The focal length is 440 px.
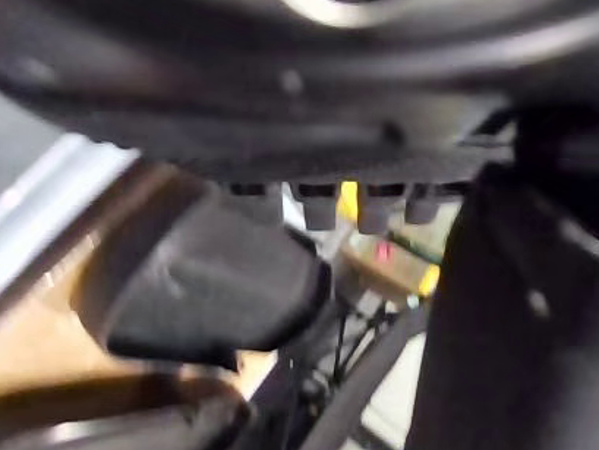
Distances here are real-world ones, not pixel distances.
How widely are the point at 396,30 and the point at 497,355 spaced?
3.8 centimetres

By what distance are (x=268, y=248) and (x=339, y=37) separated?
0.40 metres

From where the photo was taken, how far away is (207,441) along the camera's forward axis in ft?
1.61

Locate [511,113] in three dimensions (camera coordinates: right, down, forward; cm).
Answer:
(2.5, -1.3, 5.0)

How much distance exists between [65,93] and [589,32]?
2.28 inches

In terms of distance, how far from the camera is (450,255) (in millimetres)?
59

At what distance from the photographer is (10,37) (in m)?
0.05

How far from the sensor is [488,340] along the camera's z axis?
0.166ft

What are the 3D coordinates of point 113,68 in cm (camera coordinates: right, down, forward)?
(-2.0, -1.7, 5.2)

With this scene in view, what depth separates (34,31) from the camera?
5.2 cm

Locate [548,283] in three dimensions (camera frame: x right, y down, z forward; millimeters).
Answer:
(27, 6, 44)

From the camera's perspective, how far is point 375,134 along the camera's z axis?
5.6cm

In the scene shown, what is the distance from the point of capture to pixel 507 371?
0.157 ft

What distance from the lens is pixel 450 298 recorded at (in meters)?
0.06

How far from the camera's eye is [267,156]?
0.07 m
